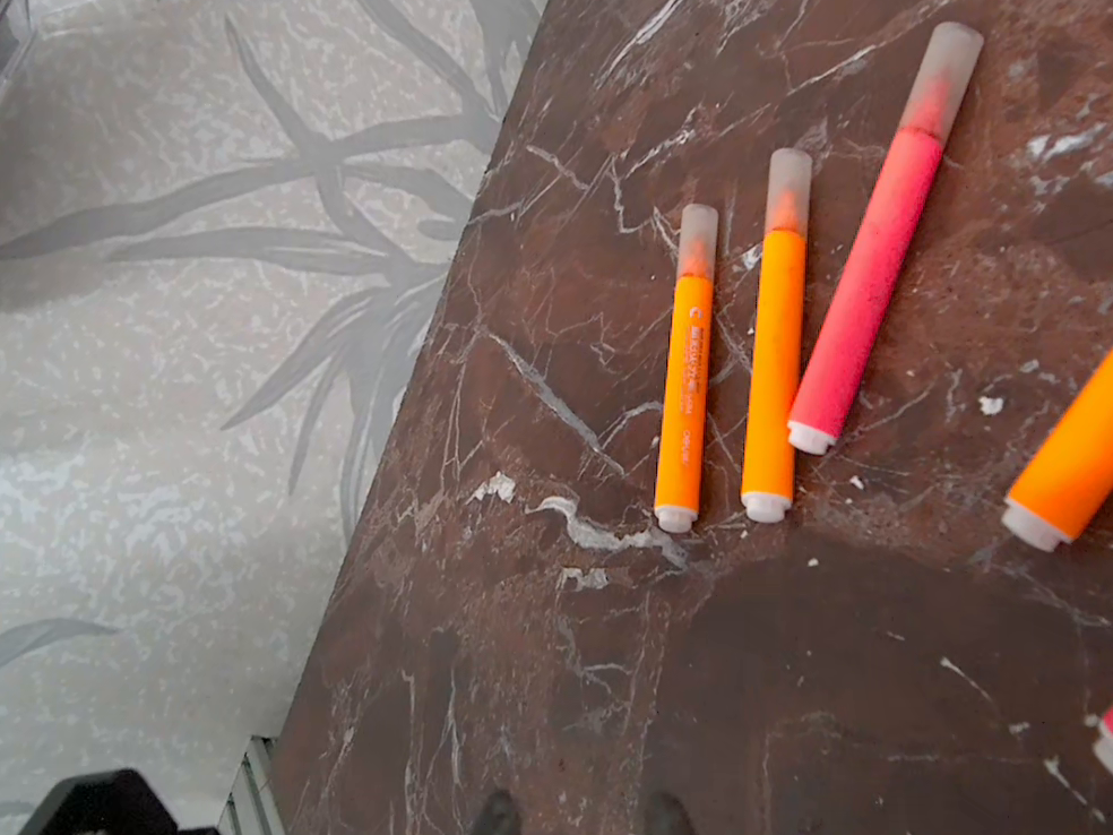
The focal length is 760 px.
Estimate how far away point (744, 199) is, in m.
0.322
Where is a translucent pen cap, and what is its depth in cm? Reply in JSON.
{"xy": [950, 58], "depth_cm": 23.8}
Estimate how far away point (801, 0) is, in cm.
34.1
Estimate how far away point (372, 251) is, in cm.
66.6
